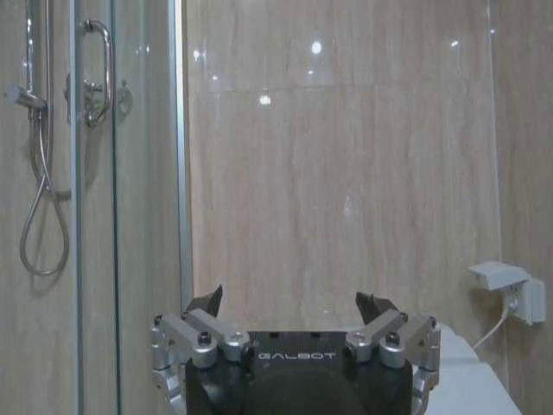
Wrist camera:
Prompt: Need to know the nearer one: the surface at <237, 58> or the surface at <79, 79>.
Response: surface at <79, 79>

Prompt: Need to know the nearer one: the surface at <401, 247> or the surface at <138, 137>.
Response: surface at <138, 137>

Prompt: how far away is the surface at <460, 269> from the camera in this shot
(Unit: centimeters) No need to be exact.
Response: 99

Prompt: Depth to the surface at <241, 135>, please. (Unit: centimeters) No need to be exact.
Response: 100

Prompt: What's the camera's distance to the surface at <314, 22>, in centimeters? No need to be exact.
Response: 101

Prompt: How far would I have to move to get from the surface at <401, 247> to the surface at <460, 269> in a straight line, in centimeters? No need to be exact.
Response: 22

